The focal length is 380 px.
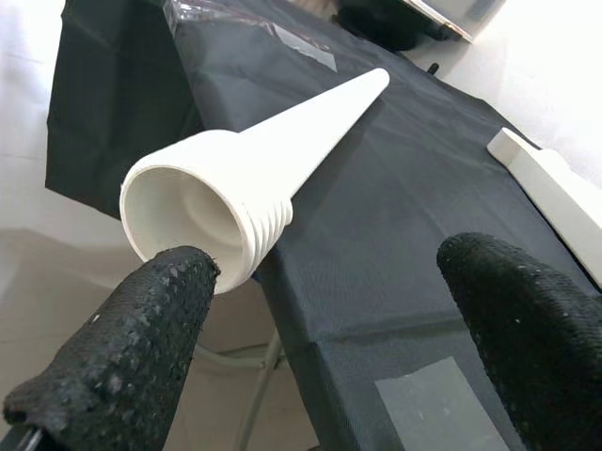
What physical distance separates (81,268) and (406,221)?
80.8cm

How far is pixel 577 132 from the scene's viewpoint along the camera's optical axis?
0.846m

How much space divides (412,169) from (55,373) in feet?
1.067

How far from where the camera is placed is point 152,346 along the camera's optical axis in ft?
0.216

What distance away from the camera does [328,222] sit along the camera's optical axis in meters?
0.224

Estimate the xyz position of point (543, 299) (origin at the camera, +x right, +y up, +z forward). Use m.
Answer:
(0.043, -0.013, 0.068)

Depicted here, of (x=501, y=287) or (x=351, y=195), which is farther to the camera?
(x=351, y=195)

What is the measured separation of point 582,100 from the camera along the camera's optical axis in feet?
2.750

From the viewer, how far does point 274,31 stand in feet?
1.332

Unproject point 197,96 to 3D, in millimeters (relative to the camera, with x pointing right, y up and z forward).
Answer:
(-82, 98, 291)

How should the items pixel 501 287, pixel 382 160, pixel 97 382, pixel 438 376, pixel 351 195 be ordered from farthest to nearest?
pixel 382 160
pixel 351 195
pixel 438 376
pixel 501 287
pixel 97 382

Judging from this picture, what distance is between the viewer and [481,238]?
92 millimetres

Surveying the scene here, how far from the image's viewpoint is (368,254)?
0.727ft

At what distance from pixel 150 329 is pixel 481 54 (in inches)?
45.38

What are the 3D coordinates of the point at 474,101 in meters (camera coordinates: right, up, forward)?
(0.352, 0.257, 0.787)

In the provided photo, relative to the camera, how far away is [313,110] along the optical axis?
0.253 meters

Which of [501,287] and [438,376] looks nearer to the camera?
[501,287]

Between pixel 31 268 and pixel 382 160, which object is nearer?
pixel 382 160

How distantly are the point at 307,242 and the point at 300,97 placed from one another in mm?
170

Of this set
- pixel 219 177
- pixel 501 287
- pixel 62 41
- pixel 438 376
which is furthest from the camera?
pixel 62 41

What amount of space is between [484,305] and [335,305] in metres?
0.102

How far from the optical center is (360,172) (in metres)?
0.284
